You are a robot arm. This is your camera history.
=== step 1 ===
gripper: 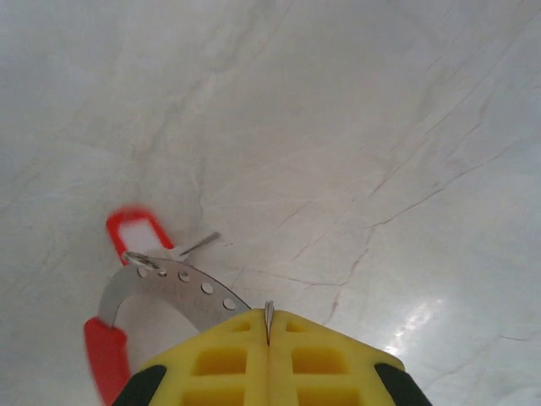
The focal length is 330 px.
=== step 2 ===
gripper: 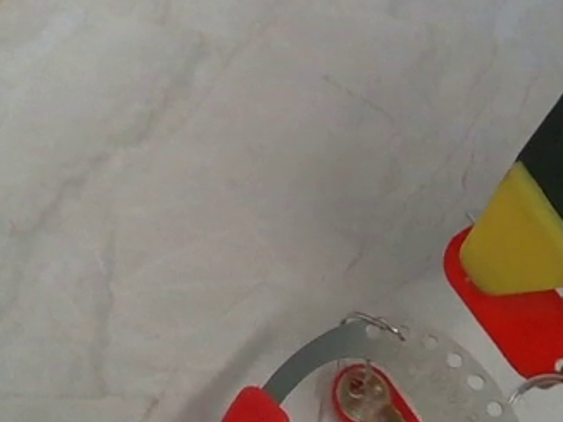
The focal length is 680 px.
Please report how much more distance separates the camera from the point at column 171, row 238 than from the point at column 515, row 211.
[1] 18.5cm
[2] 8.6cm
2
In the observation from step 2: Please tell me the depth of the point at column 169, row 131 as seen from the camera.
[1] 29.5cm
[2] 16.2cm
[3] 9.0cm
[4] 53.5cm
1
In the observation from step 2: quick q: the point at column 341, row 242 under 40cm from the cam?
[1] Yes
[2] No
1
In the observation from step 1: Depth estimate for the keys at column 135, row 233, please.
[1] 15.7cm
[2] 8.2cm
1
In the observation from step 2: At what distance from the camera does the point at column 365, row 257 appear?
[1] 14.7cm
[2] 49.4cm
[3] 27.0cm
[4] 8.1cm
3
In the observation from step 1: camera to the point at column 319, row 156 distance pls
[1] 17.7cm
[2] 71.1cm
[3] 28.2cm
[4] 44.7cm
1
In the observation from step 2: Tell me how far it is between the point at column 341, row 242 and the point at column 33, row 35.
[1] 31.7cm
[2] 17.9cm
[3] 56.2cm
2
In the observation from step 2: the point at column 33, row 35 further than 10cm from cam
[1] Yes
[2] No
1
